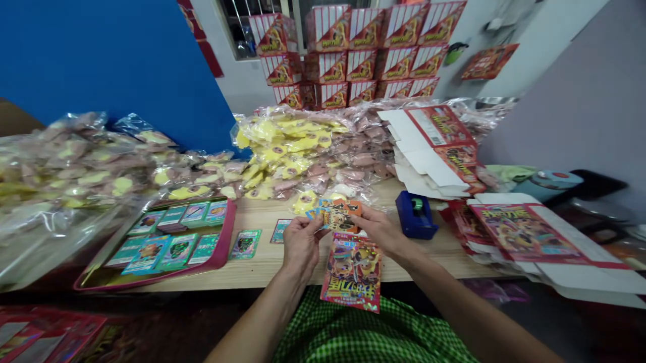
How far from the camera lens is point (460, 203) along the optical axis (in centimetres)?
42.8

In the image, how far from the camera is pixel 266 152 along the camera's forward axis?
58.2cm

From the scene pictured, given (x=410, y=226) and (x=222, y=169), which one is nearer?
(x=410, y=226)

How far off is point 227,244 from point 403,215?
47.0 cm

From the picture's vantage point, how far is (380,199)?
498mm

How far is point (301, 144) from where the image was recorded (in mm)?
576

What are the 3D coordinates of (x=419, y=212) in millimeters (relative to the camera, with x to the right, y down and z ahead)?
(253, 102, 395)

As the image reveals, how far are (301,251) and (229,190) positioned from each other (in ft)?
1.43

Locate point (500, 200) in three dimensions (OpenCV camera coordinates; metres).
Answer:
(0.440, 0.059, 0.382)

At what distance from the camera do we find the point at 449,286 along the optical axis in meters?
0.21

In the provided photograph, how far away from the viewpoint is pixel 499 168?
0.50 m

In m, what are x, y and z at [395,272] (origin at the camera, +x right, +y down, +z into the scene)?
(0.166, 0.256, 0.338)

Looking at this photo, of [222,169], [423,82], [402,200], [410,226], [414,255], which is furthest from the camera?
[423,82]

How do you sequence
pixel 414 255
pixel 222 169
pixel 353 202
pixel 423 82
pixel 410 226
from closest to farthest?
pixel 414 255
pixel 353 202
pixel 410 226
pixel 222 169
pixel 423 82

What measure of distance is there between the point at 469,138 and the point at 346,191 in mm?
436

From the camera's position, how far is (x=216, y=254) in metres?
0.35

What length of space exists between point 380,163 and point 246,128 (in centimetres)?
50.5

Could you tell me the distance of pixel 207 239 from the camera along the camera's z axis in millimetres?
388

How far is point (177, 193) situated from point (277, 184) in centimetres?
31.1

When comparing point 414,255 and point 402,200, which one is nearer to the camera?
point 414,255

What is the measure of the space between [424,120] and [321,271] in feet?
2.05

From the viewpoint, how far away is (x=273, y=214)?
490mm

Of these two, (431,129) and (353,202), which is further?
(431,129)
